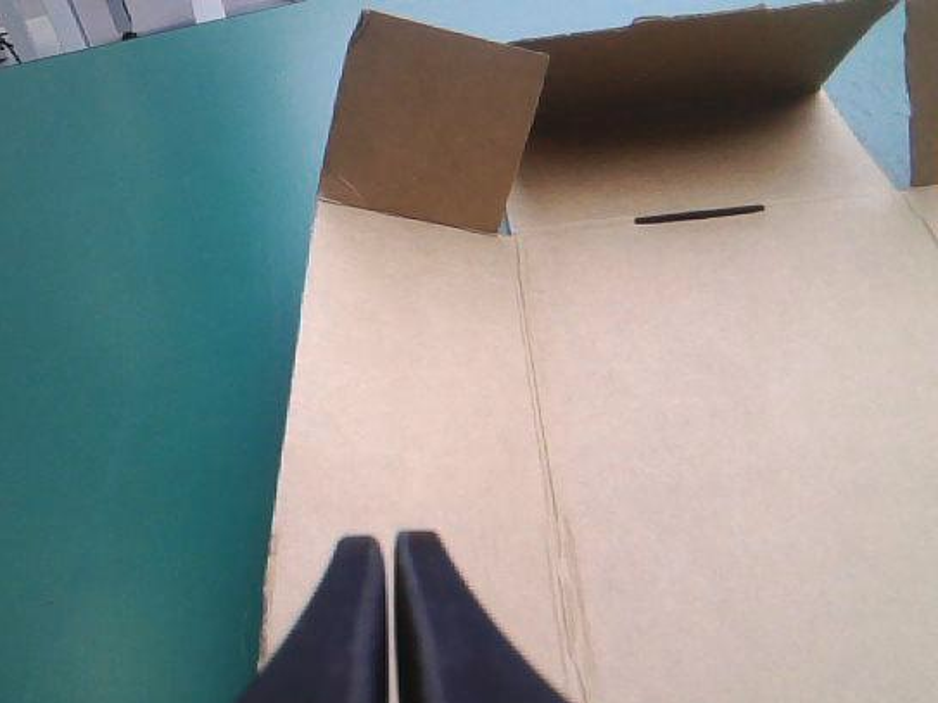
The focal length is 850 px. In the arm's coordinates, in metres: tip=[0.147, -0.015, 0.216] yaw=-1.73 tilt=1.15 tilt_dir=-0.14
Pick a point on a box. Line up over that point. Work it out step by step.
Box: pixel (652, 398)
Where the gripper would land: below the picture
Gap right in the picture: about 0.102 m
Gap up in the picture: about 0.172 m
Picture right, in the arm's axes = (cos(yaw), sin(yaw)) = (cos(-1.73), sin(-1.73)) = (-0.159, -0.987)
Picture up, in the arm's axes = (-sin(yaw), cos(yaw)) = (0.987, -0.159)
Move = gap right * picture right + gap up * picture up = 0.102 * (-0.159, -0.987) + 0.172 * (0.987, -0.159) = (0.154, -0.128) m
Goal = tip + move = (0.147, -0.015) + (0.154, -0.128) = (0.301, -0.143) m
Distance to move = sqrt(0.154^2 + (-0.128)^2) = 0.200 m
Lined up already (within 0.02 m)? 0.200 >= 0.02, so no
